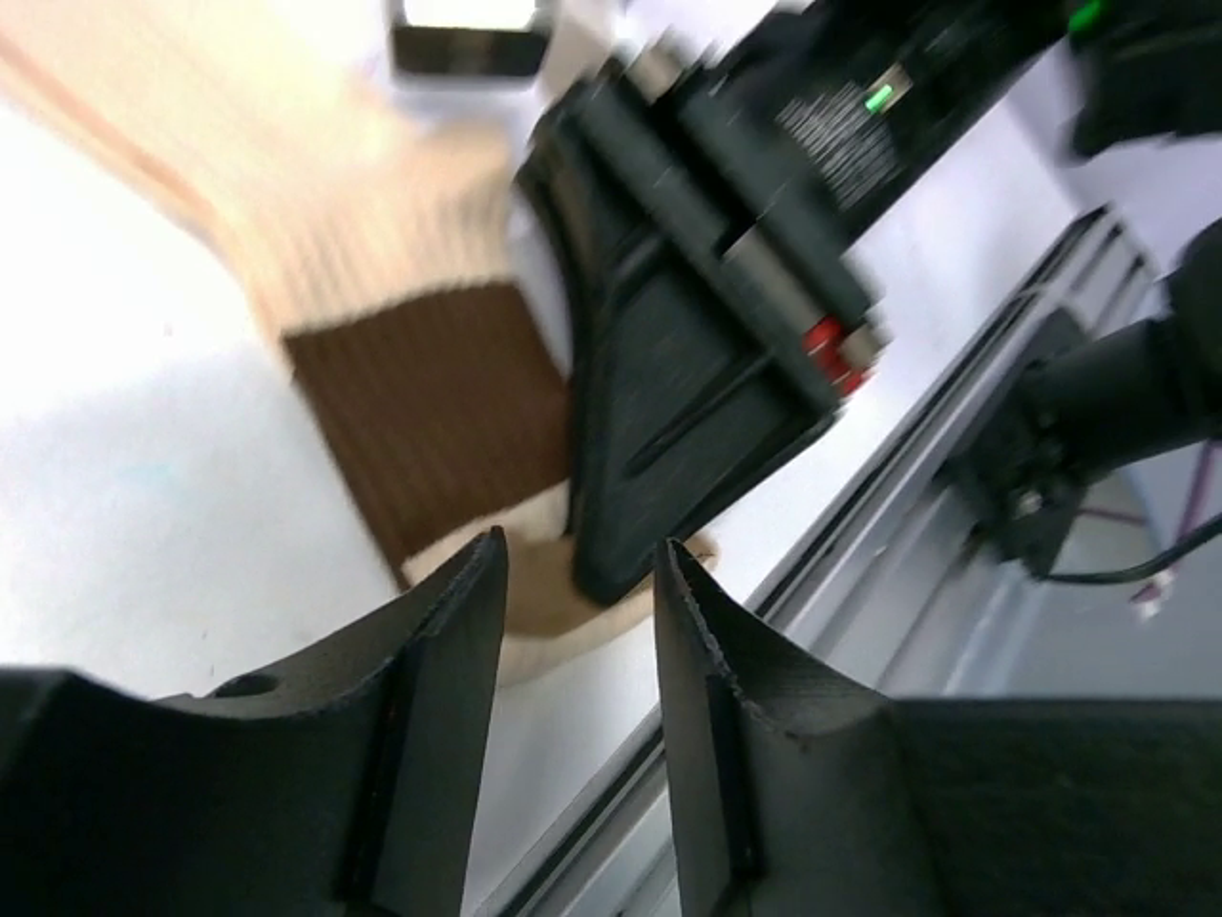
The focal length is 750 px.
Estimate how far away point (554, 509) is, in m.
0.212
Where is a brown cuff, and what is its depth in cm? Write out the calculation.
Location: (434, 392)
Edge pixels: (395, 306), (493, 511)
Size in pixels = sqrt((493 - 395)**2 + (511 - 306)**2) = 227 px
True size ~ 6.6 cm
Distance from the camera = focal length * true size / size in pixels = 750 * 6.6 / 227 = 21.8 cm
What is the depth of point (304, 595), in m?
0.179
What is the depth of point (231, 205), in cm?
20.2
